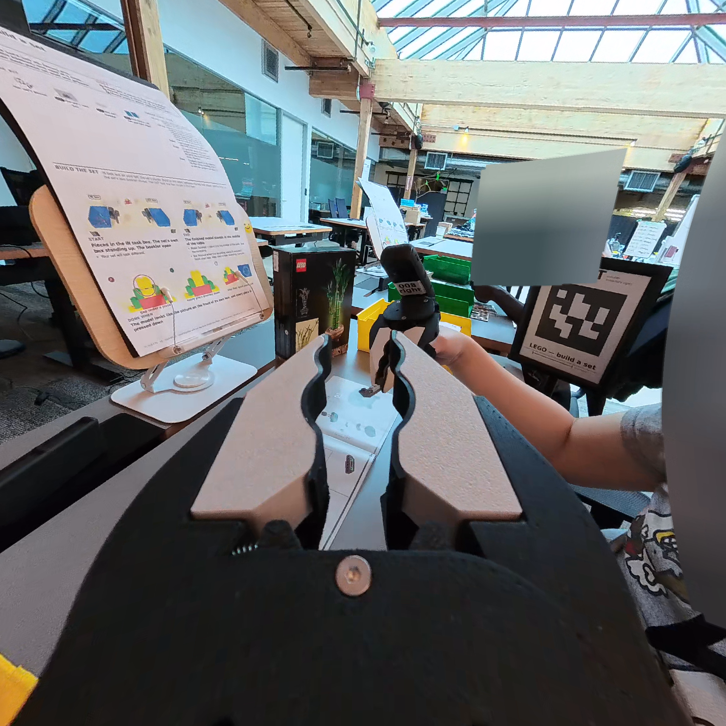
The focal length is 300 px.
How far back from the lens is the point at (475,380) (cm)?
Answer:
Around 45.2 cm
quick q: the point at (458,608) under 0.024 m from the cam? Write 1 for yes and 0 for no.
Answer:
0
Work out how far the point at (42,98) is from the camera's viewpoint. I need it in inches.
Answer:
Around 13.8 in
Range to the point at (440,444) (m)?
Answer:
Around 0.078 m
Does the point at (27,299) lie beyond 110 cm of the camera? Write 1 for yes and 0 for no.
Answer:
1
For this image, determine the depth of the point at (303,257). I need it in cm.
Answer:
Around 60.4 cm
